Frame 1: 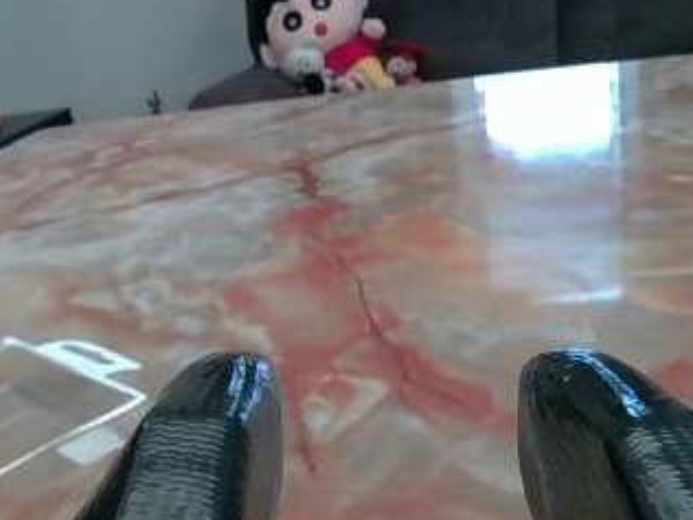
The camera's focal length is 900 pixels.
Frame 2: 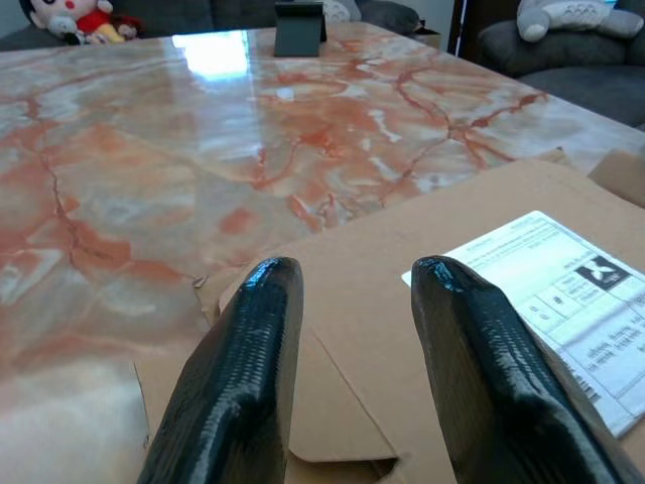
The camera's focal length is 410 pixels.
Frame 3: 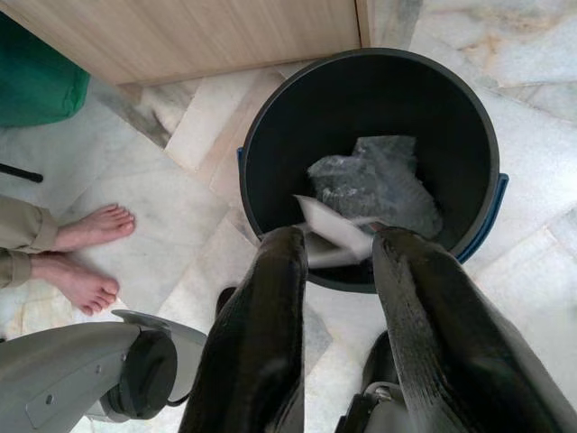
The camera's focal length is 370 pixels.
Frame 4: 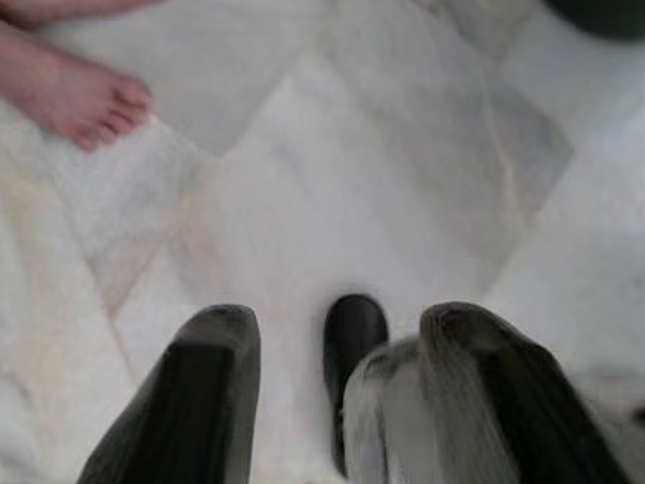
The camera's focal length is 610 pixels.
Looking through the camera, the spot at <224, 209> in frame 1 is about 57.0 centimetres away.
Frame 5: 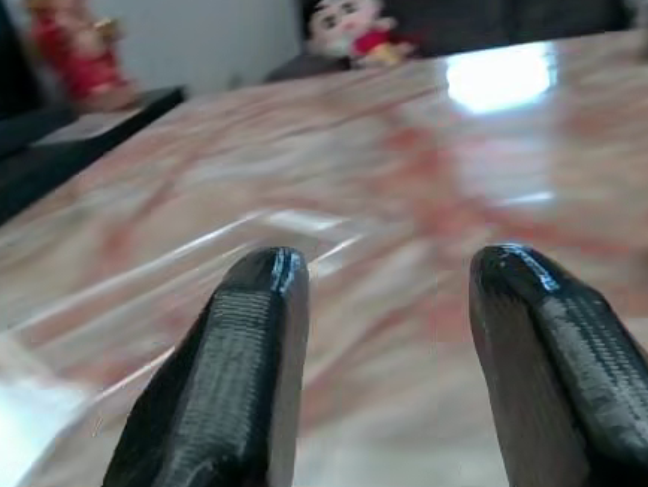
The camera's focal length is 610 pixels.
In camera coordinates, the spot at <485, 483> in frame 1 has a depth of 25.8 centimetres.
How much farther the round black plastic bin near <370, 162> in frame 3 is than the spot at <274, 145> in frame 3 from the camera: 9.9 centimetres.
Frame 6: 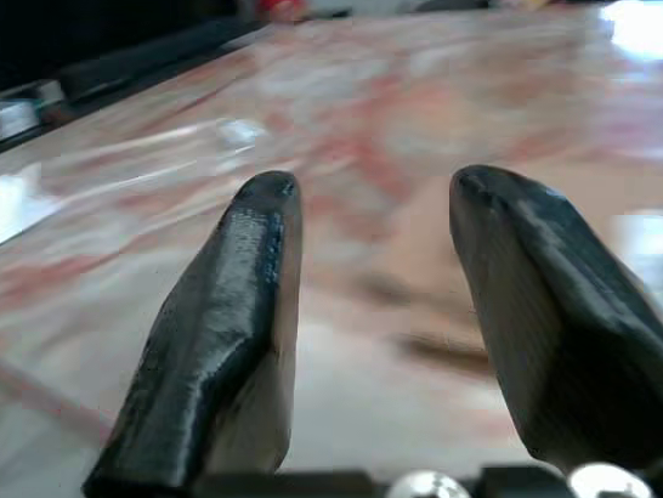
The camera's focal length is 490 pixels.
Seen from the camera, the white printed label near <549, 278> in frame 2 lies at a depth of 18.4 centimetres.
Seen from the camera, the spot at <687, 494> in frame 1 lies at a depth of 6.5 centimetres.
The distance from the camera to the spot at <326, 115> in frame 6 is 48.6 centimetres.
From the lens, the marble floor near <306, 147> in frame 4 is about 68.0 centimetres away.
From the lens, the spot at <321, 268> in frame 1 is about 44.2 centimetres away.
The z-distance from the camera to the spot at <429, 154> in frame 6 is 37.6 centimetres.
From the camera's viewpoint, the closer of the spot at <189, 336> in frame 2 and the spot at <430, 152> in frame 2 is the spot at <189, 336> in frame 2.
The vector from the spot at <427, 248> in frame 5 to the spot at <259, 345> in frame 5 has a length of 30.0 centimetres.
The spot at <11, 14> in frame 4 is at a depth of 65.1 centimetres.
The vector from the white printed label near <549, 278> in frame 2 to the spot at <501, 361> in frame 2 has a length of 14.5 centimetres.
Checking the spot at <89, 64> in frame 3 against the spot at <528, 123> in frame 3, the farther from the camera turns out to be the spot at <89, 64> in frame 3.
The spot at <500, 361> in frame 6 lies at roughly 7.9 centimetres from the camera.
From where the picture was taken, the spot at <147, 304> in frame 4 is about 64.7 centimetres away.
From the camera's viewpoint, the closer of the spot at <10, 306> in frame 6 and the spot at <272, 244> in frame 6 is the spot at <272, 244> in frame 6.
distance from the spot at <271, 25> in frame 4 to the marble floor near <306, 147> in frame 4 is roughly 15.3 centimetres
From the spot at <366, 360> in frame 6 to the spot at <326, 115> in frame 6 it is 32.7 centimetres.
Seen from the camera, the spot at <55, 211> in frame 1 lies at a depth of 62.6 centimetres.
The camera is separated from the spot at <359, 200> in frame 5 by 44.4 centimetres.
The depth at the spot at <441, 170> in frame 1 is 59.1 centimetres.
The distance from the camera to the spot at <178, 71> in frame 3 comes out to 76.2 centimetres.
